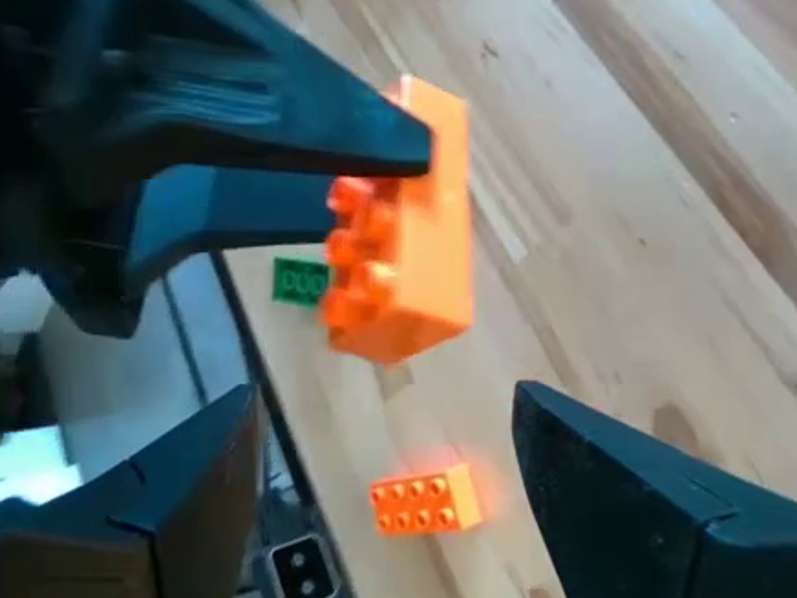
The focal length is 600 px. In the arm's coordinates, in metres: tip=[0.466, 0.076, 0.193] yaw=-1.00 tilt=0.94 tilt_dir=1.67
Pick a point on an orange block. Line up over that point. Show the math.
Orange block: at (425, 503)
Where the gripper would land: (745, 360)
Error right in the picture ≈ -0.150 m
Error up in the picture ≈ -0.089 m
Picture right, in the arm's axes = (cos(yaw), sin(yaw)) = (cos(-1.00), sin(-1.00)) = (0.540, -0.841)
Picture up, in the arm's axes = (-sin(yaw), cos(yaw)) = (0.841, 0.540)
Move = error right × picture right + error up × picture up = -0.150 × (0.540, -0.841) + (-0.089) × (0.841, 0.540) = (-0.156, 0.078) m
Goal = tip + move = (0.466, 0.076) + (-0.156, 0.078) = (0.310, 0.154) m
Length of the move = √((-0.156)² + 0.078²) = 0.174 m
Lined up already (within 0.02 m)? 0.174 ≥ 0.02, so no
